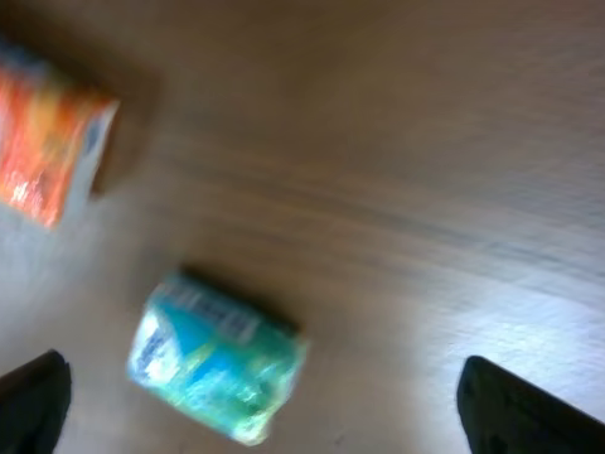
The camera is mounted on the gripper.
Compared with the teal pack located at (217,358), the orange plastic-wrapped tissue pack located at (6,125) sits to the left in the photo.
Toward the orange plastic-wrapped tissue pack located at (6,125), the teal pack located at (217,358) must move in the image in this vertical direction: up.
